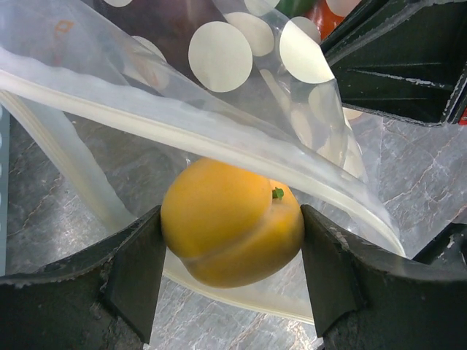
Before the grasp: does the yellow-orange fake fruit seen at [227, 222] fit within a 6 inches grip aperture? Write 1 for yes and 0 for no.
1
